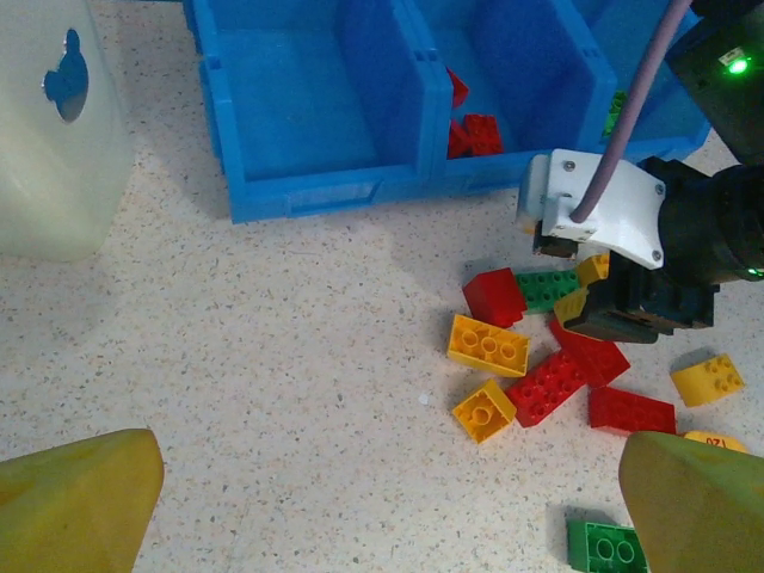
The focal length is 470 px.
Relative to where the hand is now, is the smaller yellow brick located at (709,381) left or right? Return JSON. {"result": "right"}
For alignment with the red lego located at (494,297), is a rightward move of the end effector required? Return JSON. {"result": true}
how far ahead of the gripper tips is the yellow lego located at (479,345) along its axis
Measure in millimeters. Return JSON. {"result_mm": 233}
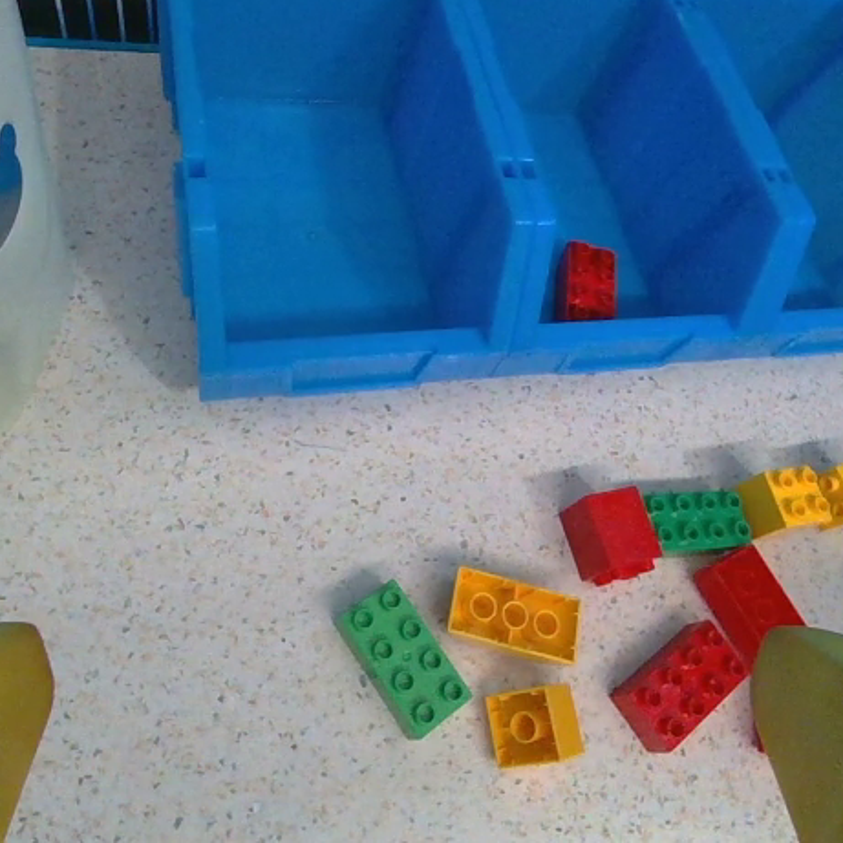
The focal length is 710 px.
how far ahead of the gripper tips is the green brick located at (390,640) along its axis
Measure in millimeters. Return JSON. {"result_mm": 170}
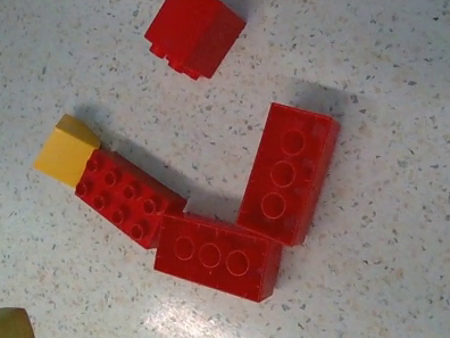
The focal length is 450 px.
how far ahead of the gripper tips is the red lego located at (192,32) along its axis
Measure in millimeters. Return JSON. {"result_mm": 168}
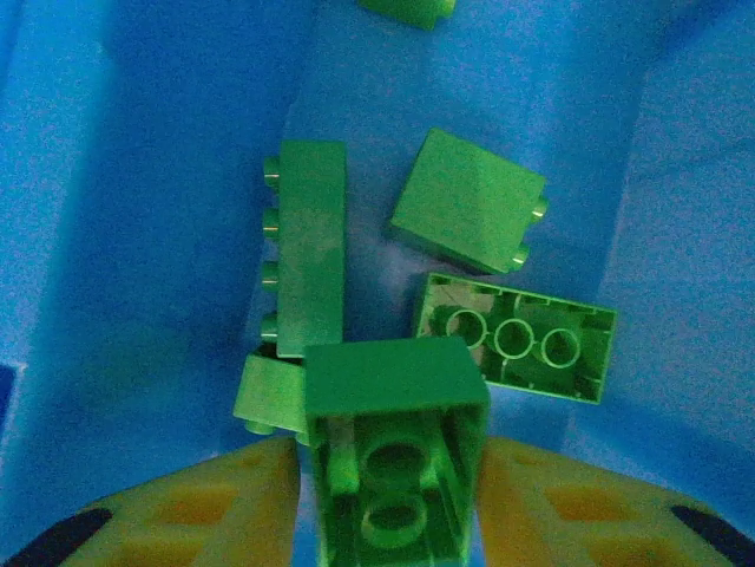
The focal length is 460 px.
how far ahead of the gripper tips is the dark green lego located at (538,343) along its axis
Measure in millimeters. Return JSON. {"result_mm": 60}
